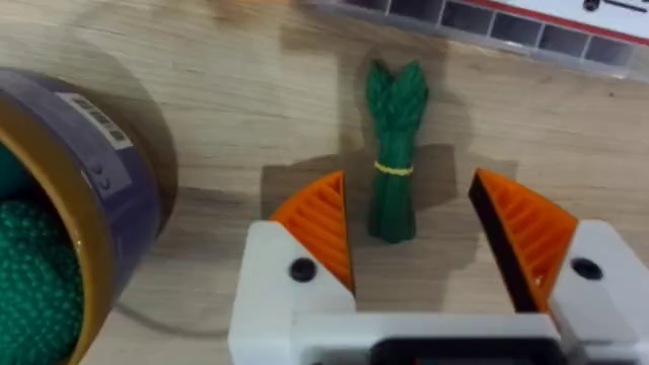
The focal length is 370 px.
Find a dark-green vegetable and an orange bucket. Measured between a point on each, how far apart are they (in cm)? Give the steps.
Dark-green vegetable: at (394, 163), depth ~ 18.7 cm
Orange bucket: at (92, 172), depth ~ 12.4 cm
Difference across the image ~ 11.4 cm
Depth difference = 18.7 - 12.4 = 6.3 cm
Total distance = sqrt(difference across the image**2 + depth difference**2) = sqrt(11.4**2 + 6.3**2) = 13.0 cm
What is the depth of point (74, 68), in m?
0.178
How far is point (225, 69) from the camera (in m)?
0.183
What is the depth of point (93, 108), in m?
0.153
